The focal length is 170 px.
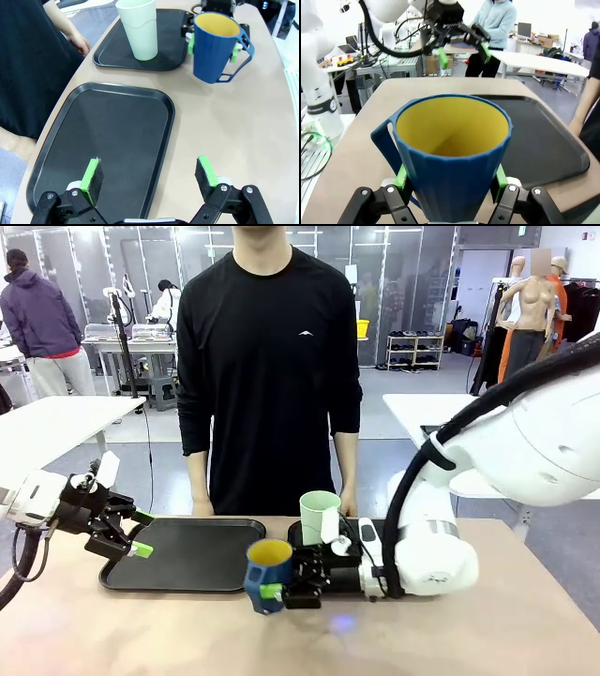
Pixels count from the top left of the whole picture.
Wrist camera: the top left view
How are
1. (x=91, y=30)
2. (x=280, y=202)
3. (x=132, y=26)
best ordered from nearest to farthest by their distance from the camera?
(x=280, y=202)
(x=132, y=26)
(x=91, y=30)

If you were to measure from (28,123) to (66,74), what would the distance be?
189 millimetres

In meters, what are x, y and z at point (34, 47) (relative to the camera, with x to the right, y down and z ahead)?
(-0.299, -0.178, 0.346)

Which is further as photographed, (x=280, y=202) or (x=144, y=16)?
(x=144, y=16)

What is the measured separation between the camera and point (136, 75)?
1.348ft

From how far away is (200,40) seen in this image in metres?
0.237

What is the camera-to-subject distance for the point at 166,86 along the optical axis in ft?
1.245

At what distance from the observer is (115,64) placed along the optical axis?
44.1 centimetres

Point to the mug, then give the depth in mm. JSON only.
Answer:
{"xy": [217, 46], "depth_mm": 225}

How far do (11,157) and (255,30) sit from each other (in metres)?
2.117

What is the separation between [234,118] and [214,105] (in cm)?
5.1

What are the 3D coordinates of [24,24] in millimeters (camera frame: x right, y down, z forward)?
(-313, -230, 296)

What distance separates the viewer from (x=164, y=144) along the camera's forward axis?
30.1 centimetres

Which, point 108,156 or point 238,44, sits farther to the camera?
point 108,156

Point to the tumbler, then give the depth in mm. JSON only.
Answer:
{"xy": [139, 28], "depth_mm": 338}

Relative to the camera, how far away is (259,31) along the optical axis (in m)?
0.461

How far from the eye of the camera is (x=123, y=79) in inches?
16.13

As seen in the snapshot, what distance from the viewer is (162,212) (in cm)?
25.1

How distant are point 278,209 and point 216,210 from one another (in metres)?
0.276
